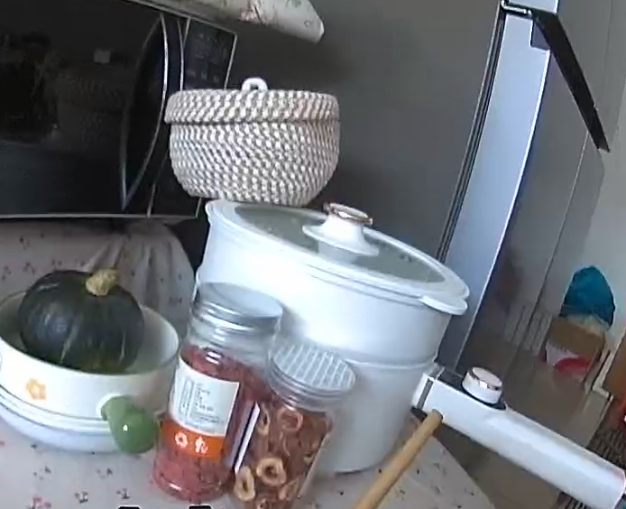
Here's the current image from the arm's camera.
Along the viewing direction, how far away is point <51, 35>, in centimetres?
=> Around 45.9 centimetres.
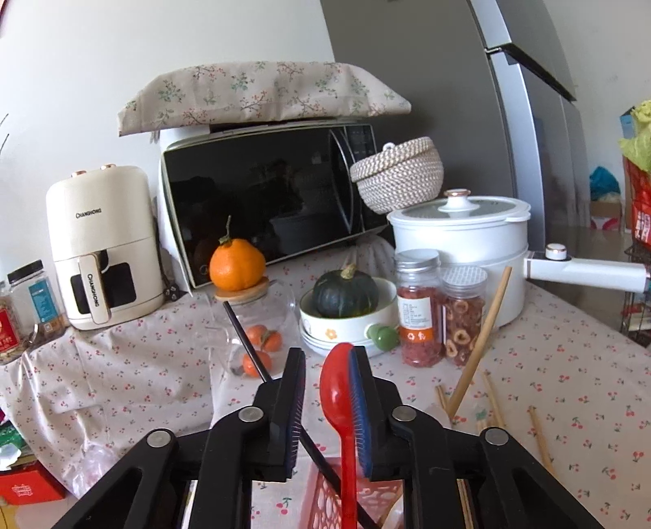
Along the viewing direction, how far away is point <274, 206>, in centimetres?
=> Around 54.9 centimetres.
